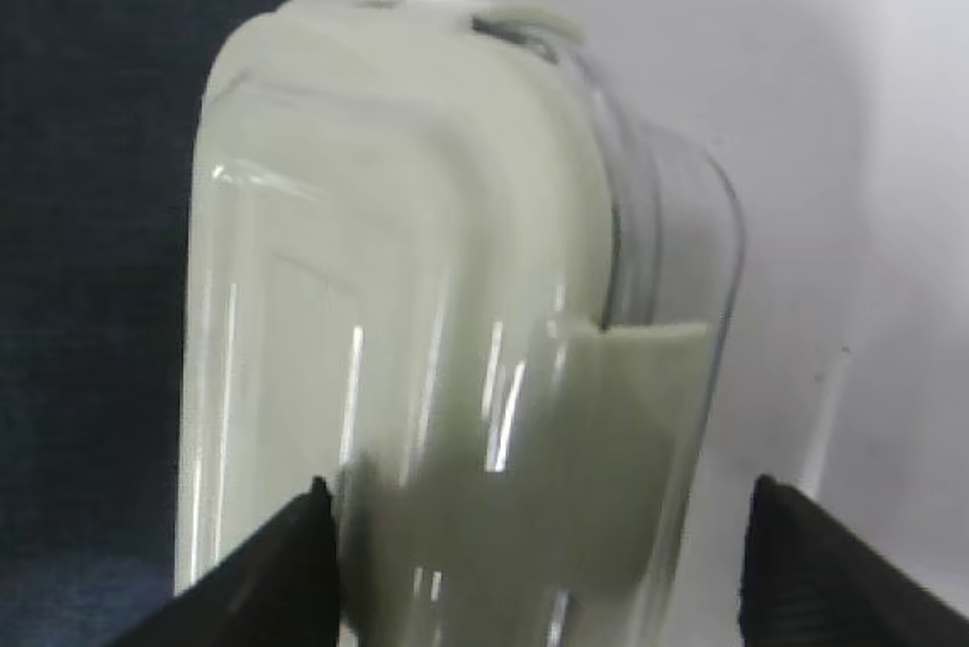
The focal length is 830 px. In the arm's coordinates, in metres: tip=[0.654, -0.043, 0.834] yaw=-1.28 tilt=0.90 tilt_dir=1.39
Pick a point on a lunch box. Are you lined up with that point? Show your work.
Lunch box: at (460, 408)
Spot straight below the gripper: (538, 536)
Gap right in the picture ≈ 0.009 m (measured parallel to the ground, though from here the point appears left of the landing spot)
Gap up in the picture ≈ 0.021 m
Picture right, in the arm's axes = (cos(yaw), sin(yaw)) = (cos(-1.28), sin(-1.28)) = (0.287, -0.958)
Picture up, in the arm's axes = (-sin(yaw), cos(yaw)) = (0.958, 0.287)
Move = gap right × picture right + gap up × picture up = 0.009 × (0.287, -0.958) + 0.021 × (0.958, 0.287) = (0.023, -0.003) m
New position = tip + move = (0.654, -0.043) + (0.023, -0.003) = (0.677, -0.046) m
Distance to move = √(0.023² + (-0.003)²) = 0.023 m
Lined up (within 0.02 m)? 0.023 ≥ 0.02, so no
